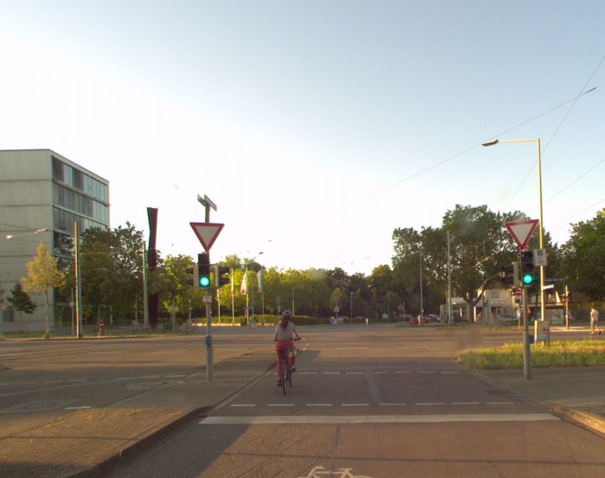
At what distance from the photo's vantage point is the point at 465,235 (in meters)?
59.9

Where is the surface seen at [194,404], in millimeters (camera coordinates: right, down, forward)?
(-1903, 2904, 8013)

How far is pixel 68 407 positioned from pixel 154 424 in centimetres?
364

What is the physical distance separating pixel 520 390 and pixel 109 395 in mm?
8796

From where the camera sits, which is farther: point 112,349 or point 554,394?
point 112,349

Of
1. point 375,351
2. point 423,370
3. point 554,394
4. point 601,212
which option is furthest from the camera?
point 601,212

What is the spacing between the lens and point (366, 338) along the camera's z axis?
27.3 m

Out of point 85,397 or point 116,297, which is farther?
point 116,297

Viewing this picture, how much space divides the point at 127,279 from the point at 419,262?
131 ft

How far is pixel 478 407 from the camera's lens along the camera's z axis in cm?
718

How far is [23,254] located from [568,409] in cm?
7903

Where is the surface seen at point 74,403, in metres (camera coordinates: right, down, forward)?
(-4.48, 3.24, 9.25)

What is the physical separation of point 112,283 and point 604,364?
58.8m

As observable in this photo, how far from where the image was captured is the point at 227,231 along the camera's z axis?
12.0 m

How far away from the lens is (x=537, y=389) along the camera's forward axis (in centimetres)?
877

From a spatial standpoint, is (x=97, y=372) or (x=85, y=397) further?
(x=97, y=372)

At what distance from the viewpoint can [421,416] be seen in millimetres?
6710

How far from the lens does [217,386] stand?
10.6 m

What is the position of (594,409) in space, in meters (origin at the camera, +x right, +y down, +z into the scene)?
(4.48, 2.53, 6.21)

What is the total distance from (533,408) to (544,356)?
26.3 ft

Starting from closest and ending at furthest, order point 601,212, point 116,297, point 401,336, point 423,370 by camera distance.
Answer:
point 423,370 < point 401,336 < point 116,297 < point 601,212

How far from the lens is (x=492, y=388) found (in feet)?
30.8

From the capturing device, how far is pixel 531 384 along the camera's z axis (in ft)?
30.9
